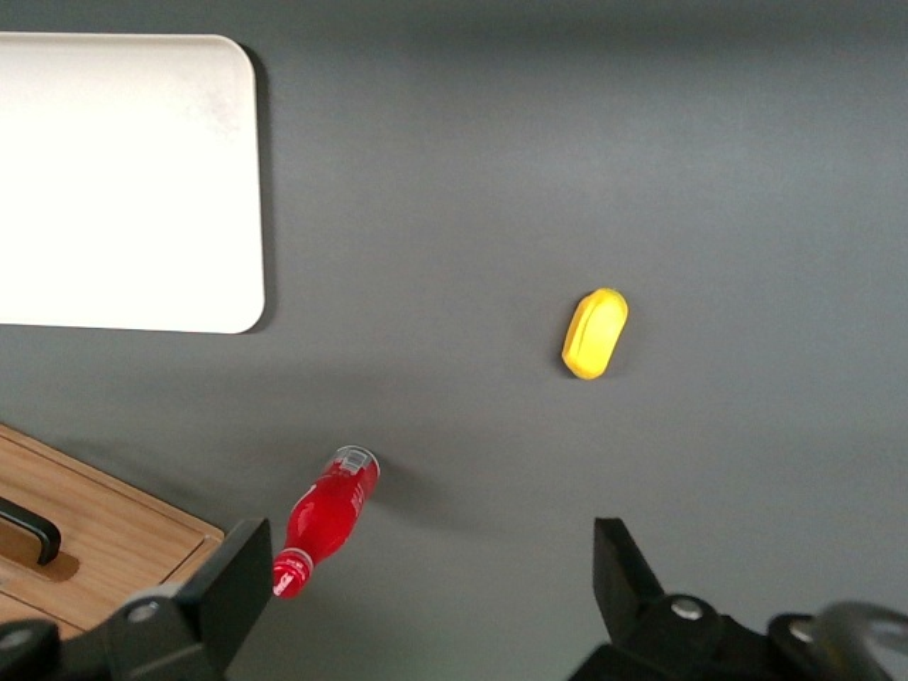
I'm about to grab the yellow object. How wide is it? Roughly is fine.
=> Approx. 4 cm.
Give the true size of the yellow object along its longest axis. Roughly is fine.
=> Approx. 8 cm.
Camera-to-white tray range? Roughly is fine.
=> Approx. 51 cm.
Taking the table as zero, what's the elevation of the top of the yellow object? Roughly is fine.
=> Approx. 5 cm.
